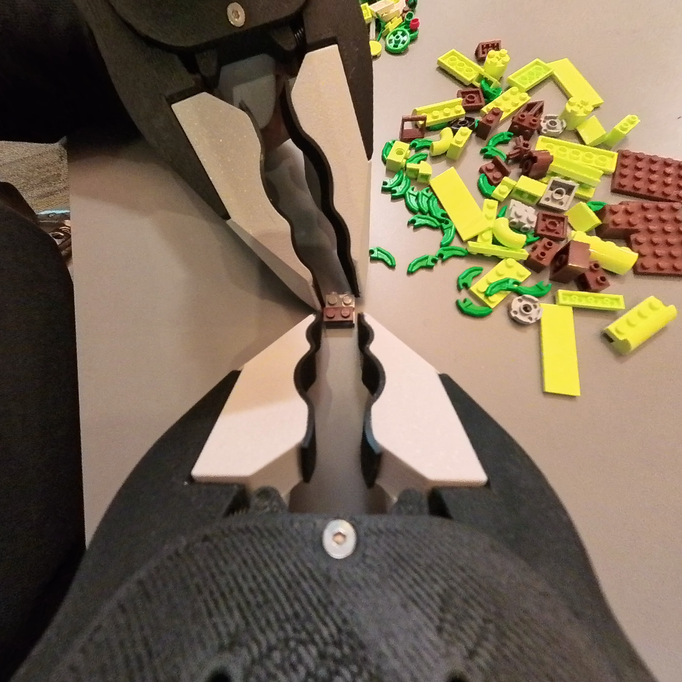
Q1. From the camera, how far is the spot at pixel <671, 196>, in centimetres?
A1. around 17.1 cm

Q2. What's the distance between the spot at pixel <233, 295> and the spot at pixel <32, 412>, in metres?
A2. around 0.110 m

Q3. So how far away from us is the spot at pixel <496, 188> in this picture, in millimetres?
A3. around 176 mm

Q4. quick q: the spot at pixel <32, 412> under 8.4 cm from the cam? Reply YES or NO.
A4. NO

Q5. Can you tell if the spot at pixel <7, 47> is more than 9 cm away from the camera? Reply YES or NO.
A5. YES

